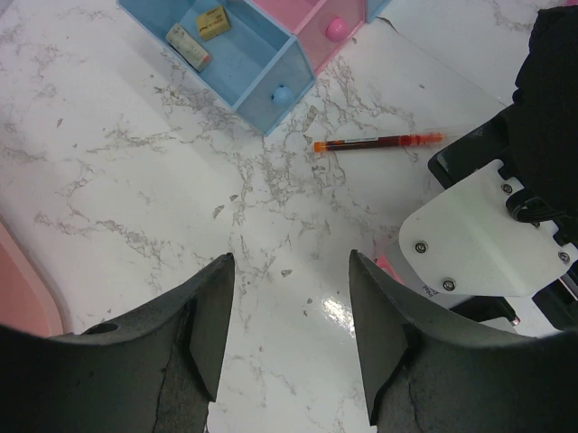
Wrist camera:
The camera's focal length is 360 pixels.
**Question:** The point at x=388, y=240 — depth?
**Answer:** Looks like 31.3cm.

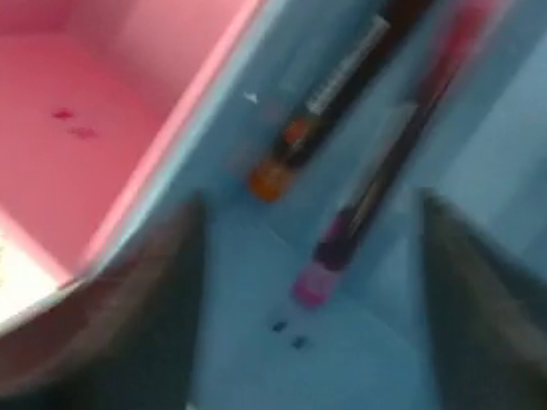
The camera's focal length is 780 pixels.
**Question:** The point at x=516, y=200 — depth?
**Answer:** Looks like 19.2cm.

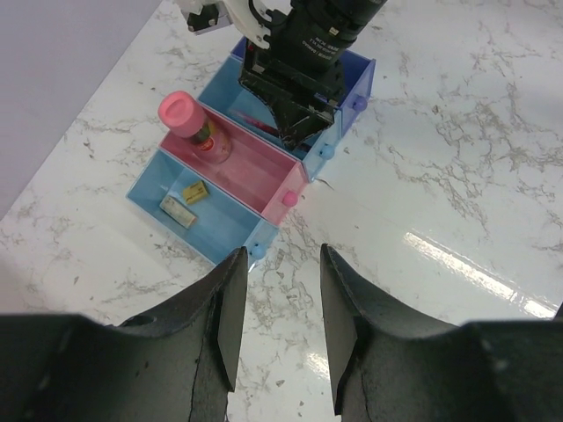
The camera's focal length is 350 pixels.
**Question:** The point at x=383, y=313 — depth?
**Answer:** Looks like 7.9cm.

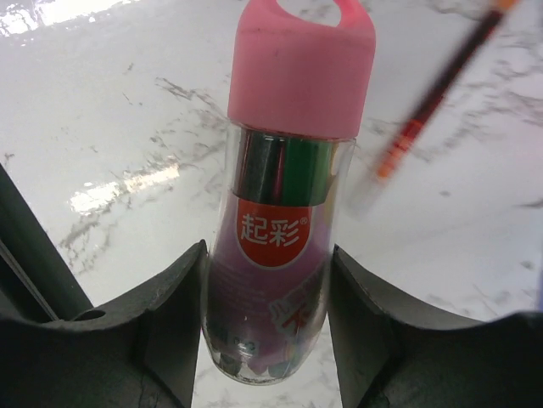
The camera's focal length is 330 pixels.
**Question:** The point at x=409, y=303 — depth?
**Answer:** Looks like 8.1cm.

